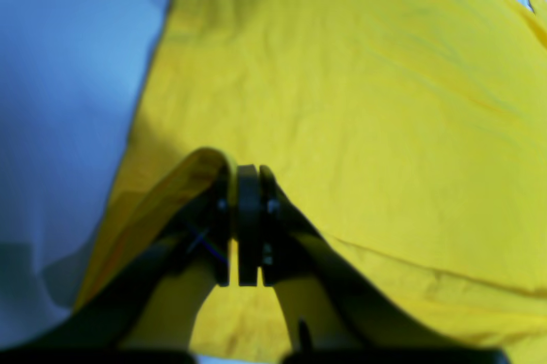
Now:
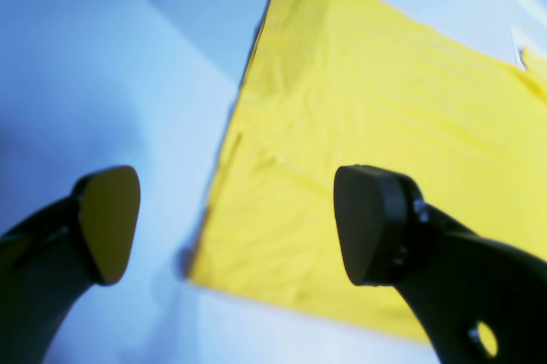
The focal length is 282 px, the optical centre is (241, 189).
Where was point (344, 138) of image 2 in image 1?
[317, 96]
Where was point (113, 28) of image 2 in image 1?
out of view
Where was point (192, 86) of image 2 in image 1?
[87, 11]
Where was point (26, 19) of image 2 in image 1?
out of view
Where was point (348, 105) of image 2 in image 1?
[327, 49]
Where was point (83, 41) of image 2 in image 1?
out of view
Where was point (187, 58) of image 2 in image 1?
out of view
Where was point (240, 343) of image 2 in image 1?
out of view
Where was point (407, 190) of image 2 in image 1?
on the gripper
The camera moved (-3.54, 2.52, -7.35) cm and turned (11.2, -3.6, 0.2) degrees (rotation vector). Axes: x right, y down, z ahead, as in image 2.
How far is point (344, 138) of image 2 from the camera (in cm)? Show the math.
Match in image 1: (317, 96)
Lens distortion: small
Corrected for the turn = (317, 96) rotated by (-11.2, 3.6, -0.2) degrees = (332, 153)
Shift in y = 153 − 138 = 15 px
Pixels from centre = 153 − 189 = -36 px
Depth = (focal length × move down − pixels from centre × move ahead) ÷ shift = (282 × 2.52 − (-36) × (-7.35)) ÷ 15 = (710.64 − 264.6) ÷ 15 = 446.04 ÷ 15 = 29.7 cm
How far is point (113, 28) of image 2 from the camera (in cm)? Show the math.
Match in image 1: out of view, so can't triangulate
Estimated depth ≈ 26.6 cm
